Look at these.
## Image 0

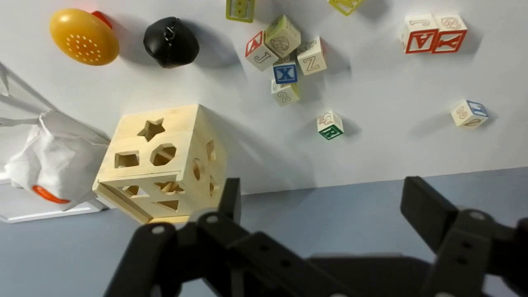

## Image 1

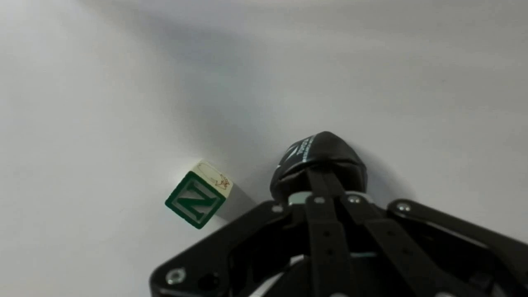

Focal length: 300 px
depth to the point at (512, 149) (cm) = 20.9
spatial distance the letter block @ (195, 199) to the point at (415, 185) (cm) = 15.3
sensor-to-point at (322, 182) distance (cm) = 14.6
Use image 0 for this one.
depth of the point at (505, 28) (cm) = 35.7
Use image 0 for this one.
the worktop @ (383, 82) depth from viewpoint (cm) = 42.9
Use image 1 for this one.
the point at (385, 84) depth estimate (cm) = 20.2
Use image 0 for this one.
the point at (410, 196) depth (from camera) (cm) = 15.0
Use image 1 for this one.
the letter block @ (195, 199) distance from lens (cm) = 18.9
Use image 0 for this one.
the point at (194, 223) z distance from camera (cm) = 11.7
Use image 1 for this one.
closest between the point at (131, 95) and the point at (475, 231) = point at (475, 231)
